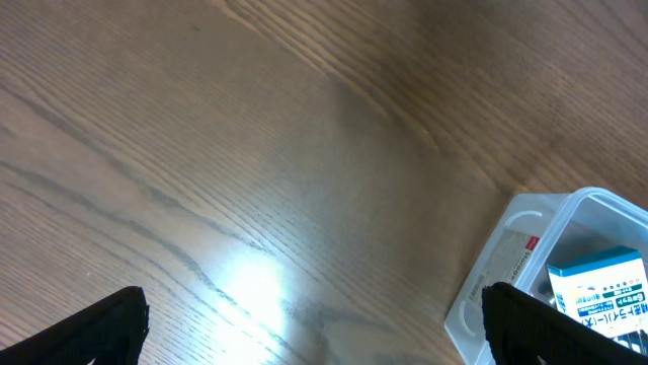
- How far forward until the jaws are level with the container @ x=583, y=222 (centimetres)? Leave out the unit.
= 21.4
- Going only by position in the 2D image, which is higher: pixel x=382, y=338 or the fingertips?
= the fingertips
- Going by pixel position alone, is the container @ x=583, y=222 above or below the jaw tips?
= above
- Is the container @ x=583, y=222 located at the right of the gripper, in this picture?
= yes
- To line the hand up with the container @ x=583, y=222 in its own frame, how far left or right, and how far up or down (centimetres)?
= right 26.6, down 11.2
